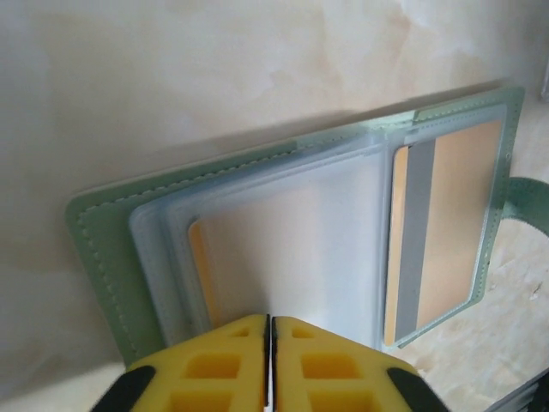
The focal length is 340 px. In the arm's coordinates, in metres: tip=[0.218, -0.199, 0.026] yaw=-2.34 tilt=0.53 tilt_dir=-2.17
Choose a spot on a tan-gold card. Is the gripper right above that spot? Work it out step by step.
Tan-gold card: at (455, 215)
Where the gripper would land: (257, 315)
Gap right in the image ~ 0.088 m
Gap up in the image ~ 0.016 m
Image right, in the arm's axes = (cos(yaw), sin(yaw)) = (cos(-2.34), sin(-2.34)) = (-0.696, -0.718)
Image up, in the arm's axes = (-sin(yaw), cos(yaw)) = (0.718, -0.696)
Move = gap right * image right + gap up * image up = 0.088 * (-0.696, -0.718) + 0.016 * (0.718, -0.696) = (-0.050, -0.074) m
Goal = tip + move = (0.218, -0.199) + (-0.050, -0.074) = (0.168, -0.273) m
Length of the move = sqrt((-0.050)**2 + (-0.074)**2) = 0.089 m
Lined up (within 0.02 m)? 0.089 >= 0.02, so no
